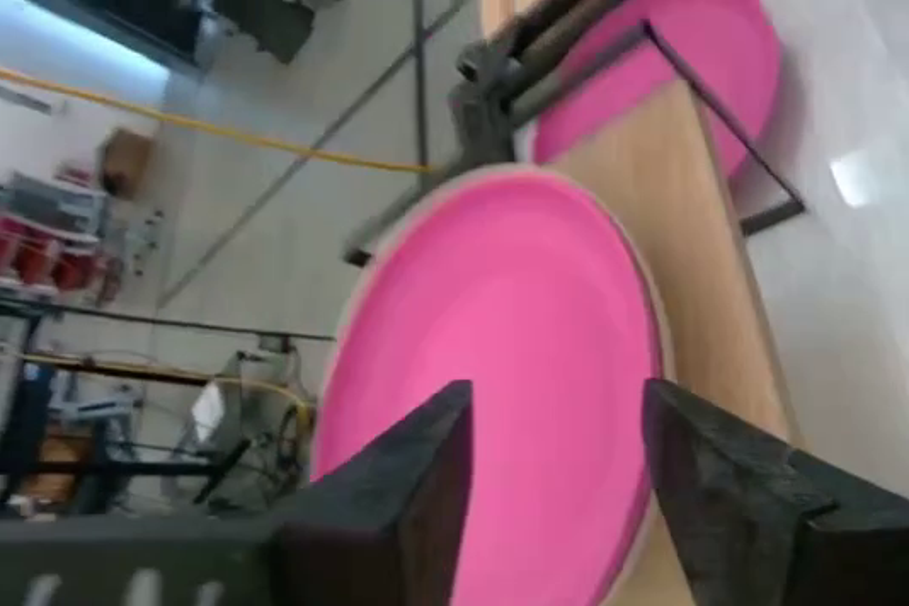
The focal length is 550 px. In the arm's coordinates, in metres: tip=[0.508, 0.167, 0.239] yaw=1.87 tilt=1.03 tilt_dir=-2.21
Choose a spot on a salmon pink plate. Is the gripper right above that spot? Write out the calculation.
Salmon pink plate: pixel (504, 303)
Going straight down, the gripper lands at: (877, 484)
Offset right in the picture ≈ -0.061 m
Offset up in the picture ≈ 0.054 m
Picture right, in the arm's axes = (cos(yaw), sin(yaw)) = (cos(1.87), sin(1.87)) = (-0.295, 0.956)
Picture up, in the arm's axes = (-sin(yaw), cos(yaw)) = (-0.956, -0.295)
Move = offset right × picture right + offset up × picture up = -0.061 × (-0.295, 0.956) + 0.054 × (-0.956, -0.295) = (-0.034, -0.074) m
New position = tip + move = (0.508, 0.167) + (-0.034, -0.074) = (0.474, 0.093) m
Distance to move = √((-0.034)² + (-0.074)²) = 0.081 m
Lined up (within 0.02 m)? 0.081 ≥ 0.02, so no
